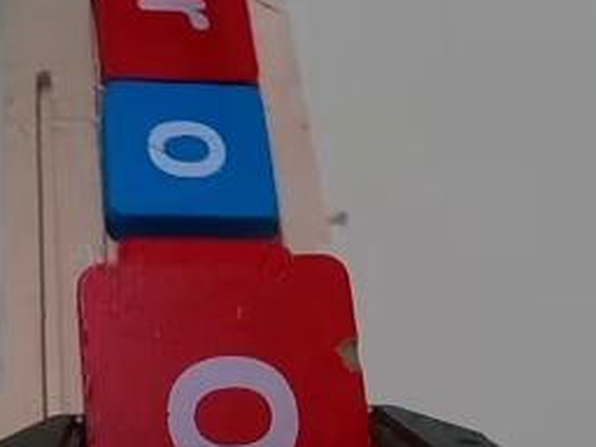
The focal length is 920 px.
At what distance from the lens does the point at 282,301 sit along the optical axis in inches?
4.12

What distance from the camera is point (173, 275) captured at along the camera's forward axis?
10.4 centimetres

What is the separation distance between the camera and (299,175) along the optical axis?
7.68 inches

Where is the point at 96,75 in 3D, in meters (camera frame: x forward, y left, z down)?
(0.187, 0.041, -0.030)

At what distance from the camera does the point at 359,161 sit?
0.663ft

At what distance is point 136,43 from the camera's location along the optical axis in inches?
7.38

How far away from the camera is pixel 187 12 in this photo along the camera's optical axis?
0.640 feet

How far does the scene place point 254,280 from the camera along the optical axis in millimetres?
106

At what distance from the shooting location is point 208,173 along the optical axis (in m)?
0.173

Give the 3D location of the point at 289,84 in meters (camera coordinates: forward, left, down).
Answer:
(0.208, 0.002, -0.030)

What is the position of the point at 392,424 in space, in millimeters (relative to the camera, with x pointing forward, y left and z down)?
(98, -10, 21)

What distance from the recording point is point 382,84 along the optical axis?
0.708ft
